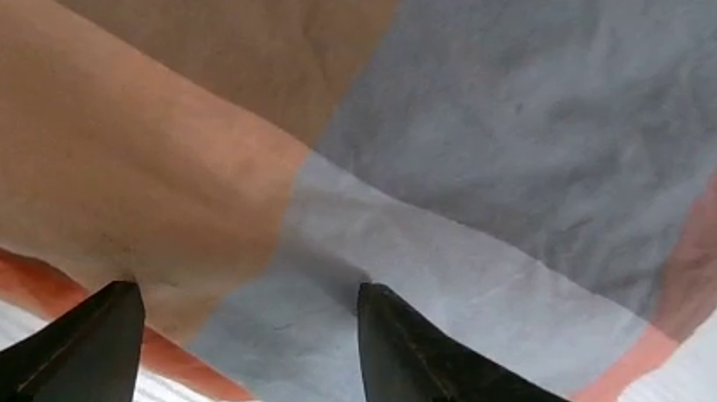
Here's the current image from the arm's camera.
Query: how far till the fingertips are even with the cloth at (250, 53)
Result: 1.5 in
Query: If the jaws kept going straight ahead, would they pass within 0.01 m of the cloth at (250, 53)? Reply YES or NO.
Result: NO
